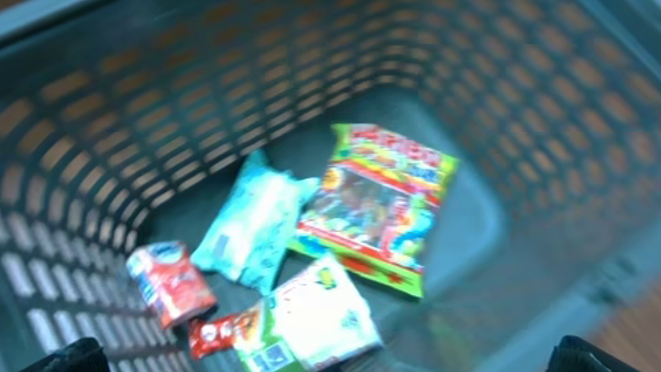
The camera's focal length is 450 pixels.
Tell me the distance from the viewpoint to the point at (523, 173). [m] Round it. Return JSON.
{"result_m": 0.43}
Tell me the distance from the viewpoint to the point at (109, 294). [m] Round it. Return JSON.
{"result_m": 0.33}
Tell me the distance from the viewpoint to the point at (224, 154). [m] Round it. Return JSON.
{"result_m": 0.45}
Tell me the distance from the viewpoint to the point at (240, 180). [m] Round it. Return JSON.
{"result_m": 0.46}
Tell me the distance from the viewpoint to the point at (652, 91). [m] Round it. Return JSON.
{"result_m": 0.29}
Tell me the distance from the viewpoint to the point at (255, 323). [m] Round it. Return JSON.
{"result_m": 0.36}
